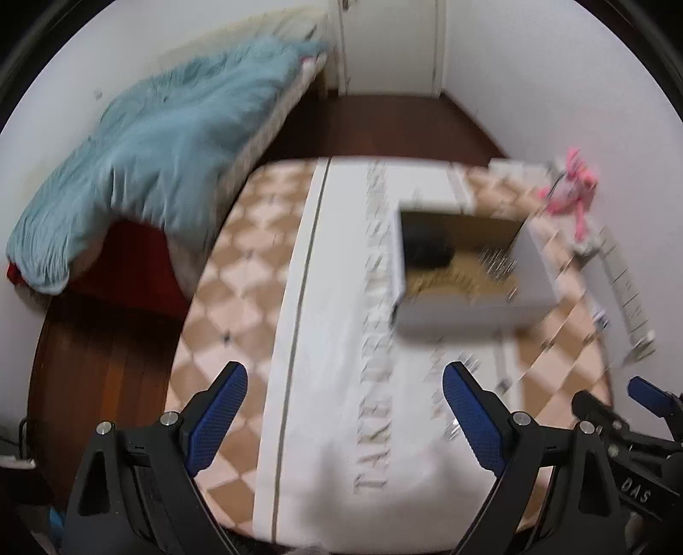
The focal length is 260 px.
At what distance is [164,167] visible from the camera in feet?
1.031

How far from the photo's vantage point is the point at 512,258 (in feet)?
0.985

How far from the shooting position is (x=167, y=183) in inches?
12.58

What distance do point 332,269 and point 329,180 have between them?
18.8 cm

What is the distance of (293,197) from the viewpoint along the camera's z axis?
402 mm

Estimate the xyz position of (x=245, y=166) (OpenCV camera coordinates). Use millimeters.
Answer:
(-232, -291, 535)

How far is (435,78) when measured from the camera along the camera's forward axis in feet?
5.493

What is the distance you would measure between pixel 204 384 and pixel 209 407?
0.714 feet

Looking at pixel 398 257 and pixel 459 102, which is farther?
pixel 459 102

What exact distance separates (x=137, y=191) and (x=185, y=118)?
18.0 cm

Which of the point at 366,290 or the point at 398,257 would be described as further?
the point at 366,290

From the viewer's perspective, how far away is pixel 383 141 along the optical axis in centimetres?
133.2

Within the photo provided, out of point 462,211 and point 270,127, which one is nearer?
point 462,211

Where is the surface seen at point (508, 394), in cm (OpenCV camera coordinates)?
(17.5, 11.1, 22.4)

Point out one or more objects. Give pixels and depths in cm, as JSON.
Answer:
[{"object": "blue quilt", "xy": [150, 150], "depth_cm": 30.7}, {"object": "white lettered runner", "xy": [342, 342], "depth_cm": 27.2}, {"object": "open cardboard box", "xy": [474, 308], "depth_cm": 21.5}]

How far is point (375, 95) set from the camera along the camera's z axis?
6.030 feet

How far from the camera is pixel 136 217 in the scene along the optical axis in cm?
32.9

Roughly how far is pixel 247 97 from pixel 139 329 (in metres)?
0.901
